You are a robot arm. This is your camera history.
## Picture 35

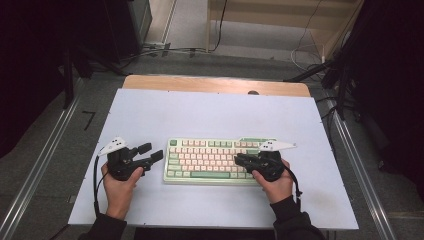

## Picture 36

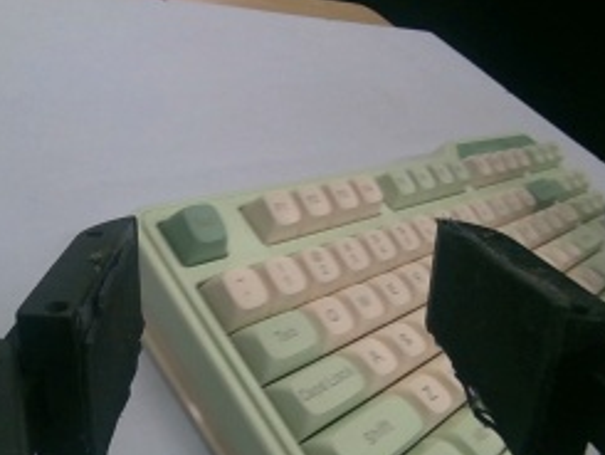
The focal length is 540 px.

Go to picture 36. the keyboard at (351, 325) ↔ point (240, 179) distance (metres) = 0.12
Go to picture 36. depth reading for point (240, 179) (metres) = 0.28
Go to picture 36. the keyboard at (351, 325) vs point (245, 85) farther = point (245, 85)
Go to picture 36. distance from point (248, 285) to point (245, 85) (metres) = 0.22
